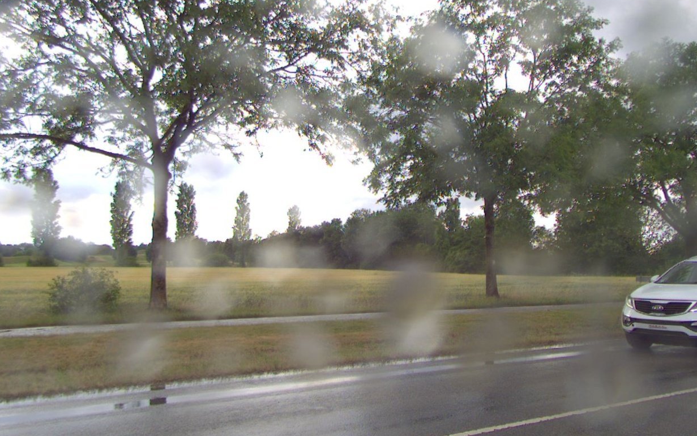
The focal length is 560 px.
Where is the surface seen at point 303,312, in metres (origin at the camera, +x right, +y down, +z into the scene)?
(-1.29, 2.61, 15.87)

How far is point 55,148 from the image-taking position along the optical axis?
16.8 meters

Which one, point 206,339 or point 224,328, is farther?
point 224,328

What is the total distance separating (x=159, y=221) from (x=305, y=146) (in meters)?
4.92

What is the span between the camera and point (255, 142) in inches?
477

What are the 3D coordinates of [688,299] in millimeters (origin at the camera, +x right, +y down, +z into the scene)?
(5686, 1326, 9472)

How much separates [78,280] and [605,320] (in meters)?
14.3

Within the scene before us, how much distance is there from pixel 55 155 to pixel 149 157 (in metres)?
3.32

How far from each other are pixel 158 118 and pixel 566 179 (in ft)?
46.3

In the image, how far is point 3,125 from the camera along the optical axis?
1285cm

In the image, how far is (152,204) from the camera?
16.3 meters

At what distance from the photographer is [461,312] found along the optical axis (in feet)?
50.2

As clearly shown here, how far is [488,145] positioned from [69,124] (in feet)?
41.2

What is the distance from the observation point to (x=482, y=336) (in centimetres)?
1043

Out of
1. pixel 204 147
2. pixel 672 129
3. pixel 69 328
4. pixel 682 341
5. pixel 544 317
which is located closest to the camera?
pixel 682 341

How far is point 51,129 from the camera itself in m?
14.3

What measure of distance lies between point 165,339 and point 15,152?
10.1 m

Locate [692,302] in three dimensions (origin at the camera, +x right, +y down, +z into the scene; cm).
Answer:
(571, 135, 941)

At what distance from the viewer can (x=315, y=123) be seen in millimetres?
12303

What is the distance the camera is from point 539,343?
10.4 m

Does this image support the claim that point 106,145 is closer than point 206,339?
No

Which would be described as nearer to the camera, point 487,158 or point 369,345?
point 369,345

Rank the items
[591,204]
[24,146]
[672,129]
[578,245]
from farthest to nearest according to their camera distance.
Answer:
1. [578,245]
2. [672,129]
3. [591,204]
4. [24,146]
